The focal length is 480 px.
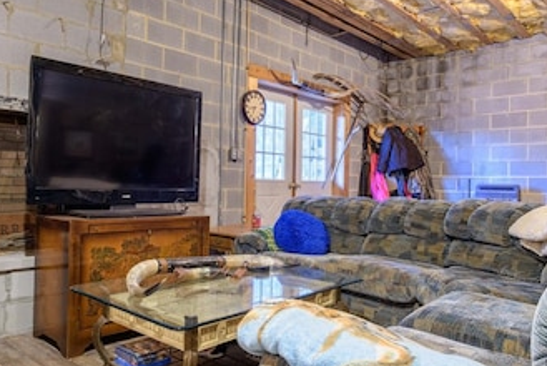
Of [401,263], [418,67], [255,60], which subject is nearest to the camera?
[401,263]

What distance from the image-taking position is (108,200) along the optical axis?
2805 millimetres

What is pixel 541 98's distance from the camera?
539 centimetres

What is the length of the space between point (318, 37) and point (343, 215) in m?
2.47

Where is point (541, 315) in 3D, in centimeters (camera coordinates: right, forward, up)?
(43, 85, -22)

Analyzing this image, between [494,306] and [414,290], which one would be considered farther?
[414,290]

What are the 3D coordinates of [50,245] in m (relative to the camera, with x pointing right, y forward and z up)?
(-1.25, 2.51, -0.35)

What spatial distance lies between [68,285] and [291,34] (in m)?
3.36

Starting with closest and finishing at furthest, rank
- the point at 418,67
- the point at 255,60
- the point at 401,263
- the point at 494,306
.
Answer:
1. the point at 494,306
2. the point at 401,263
3. the point at 255,60
4. the point at 418,67

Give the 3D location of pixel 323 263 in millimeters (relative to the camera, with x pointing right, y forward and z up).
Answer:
(275, 2893, -478)

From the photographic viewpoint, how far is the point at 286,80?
4.69m

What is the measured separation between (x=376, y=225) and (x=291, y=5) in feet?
8.20

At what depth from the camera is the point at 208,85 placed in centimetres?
389

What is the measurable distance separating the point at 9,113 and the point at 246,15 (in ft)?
7.51

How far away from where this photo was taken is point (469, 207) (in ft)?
9.94

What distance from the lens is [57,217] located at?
2.48 meters

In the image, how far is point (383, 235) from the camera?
3269mm

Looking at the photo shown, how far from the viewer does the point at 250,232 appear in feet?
11.0

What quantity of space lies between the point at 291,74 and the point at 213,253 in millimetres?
2149

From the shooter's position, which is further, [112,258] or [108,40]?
[108,40]

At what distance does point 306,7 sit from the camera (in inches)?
176

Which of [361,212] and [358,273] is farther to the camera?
[361,212]

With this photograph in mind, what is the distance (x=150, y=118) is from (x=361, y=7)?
2.52 m
